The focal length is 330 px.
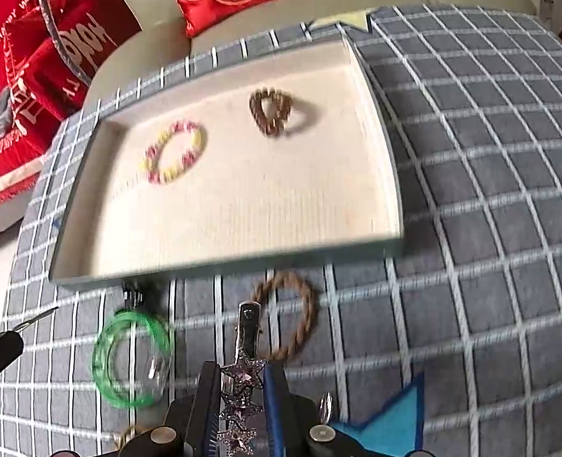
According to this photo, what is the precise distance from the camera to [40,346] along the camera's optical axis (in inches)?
10.34

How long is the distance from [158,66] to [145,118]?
32.3 cm

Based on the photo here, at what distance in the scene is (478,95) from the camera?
242 millimetres

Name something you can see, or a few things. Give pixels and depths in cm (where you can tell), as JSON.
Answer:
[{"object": "brown braided band", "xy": [293, 320]}, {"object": "green bangle", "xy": [130, 362]}, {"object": "tray", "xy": [226, 266], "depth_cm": 20.9}, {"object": "star hair clip", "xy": [242, 405], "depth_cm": 10.9}]

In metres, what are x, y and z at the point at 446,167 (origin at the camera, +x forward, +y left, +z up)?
(0.220, -0.122, 0.049)

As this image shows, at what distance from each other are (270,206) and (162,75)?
0.30 meters

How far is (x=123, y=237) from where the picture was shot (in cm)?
27.8

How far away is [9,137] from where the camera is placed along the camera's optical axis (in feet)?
2.77

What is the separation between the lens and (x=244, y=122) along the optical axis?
0.962 ft

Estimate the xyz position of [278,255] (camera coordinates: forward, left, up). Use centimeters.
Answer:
(19.3, 0.2, -1.6)

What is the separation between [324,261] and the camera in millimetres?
204

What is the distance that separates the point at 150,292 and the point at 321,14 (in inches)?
22.38

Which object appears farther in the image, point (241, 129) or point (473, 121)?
point (241, 129)

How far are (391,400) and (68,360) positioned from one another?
275 millimetres

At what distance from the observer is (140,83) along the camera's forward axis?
413 millimetres

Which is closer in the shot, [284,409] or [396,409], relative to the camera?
[284,409]

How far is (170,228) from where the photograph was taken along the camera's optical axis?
0.863 ft

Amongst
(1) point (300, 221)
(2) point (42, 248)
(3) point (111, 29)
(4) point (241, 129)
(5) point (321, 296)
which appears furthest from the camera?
(3) point (111, 29)
